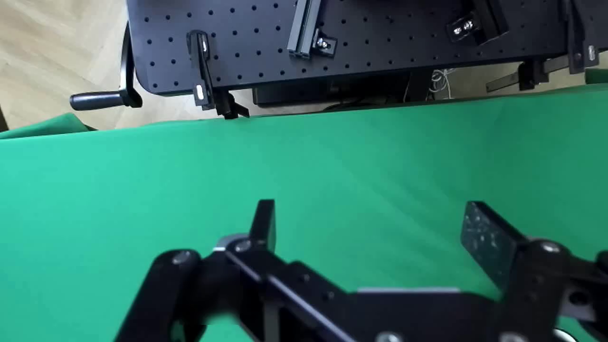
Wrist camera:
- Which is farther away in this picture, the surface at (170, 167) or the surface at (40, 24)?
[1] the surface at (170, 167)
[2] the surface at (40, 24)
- 2
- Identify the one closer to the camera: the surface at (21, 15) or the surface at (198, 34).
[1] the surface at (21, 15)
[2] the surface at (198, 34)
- 2
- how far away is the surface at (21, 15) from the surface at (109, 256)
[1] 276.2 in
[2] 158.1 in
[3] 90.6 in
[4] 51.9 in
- 4
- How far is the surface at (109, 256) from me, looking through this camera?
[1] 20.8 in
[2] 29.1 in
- 1
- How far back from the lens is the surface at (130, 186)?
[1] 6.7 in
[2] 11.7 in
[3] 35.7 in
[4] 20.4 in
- 4
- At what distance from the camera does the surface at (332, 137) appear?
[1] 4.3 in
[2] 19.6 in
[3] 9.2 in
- 2
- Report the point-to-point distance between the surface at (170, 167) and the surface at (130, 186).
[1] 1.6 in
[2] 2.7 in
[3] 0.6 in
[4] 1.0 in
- 2
